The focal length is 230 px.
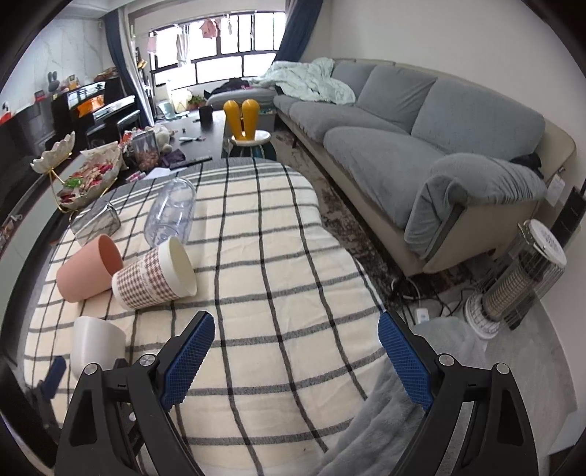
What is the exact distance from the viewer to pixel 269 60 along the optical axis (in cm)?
322.7

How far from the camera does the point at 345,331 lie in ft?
0.722

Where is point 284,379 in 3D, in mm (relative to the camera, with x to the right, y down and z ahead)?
(-11, 118, 186)

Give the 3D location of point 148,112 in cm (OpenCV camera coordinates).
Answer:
(-204.6, -192.7, 218.0)

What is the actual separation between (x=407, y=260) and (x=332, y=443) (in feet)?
2.016

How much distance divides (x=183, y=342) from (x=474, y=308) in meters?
0.831

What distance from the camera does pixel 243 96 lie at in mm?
1861

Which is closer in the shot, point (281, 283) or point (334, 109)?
point (281, 283)

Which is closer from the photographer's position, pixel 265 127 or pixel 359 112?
pixel 359 112

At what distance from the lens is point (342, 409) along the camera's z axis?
0.541 feet

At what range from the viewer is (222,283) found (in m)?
0.257

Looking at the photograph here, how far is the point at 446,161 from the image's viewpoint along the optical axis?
39.6cm

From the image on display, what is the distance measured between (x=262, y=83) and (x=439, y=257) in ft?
8.226

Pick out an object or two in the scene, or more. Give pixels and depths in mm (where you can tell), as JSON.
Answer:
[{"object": "heater", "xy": [520, 278]}, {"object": "grey sofa", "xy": [421, 147], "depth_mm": 896}, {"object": "pink cup", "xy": [88, 269]}, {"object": "white cup", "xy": [97, 342]}, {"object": "grey blanket", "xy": [385, 421], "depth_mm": 120}, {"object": "clear box", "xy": [95, 222]}]

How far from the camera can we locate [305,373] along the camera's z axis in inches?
7.49

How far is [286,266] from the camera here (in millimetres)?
278

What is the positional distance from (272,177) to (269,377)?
35.1 centimetres
